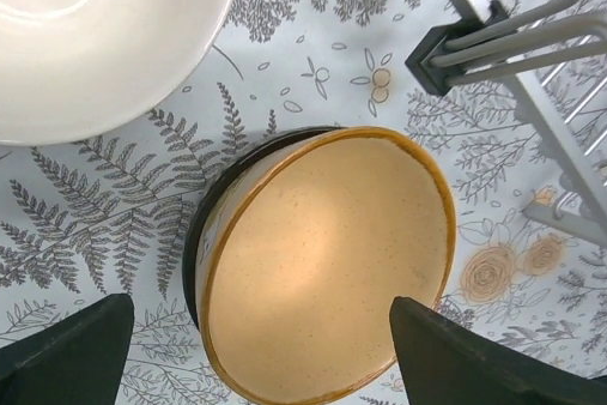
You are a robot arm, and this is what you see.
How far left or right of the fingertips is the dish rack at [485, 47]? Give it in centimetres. 7.6 centimetres right
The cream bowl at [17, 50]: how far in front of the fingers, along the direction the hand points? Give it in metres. ~0.067 metres
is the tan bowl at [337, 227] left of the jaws no
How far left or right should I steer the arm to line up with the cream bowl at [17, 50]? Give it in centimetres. 8.1 centimetres left
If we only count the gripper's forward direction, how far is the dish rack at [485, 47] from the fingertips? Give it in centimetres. ~7.4 centimetres
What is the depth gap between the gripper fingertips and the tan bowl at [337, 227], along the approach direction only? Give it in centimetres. ~6.9 centimetres
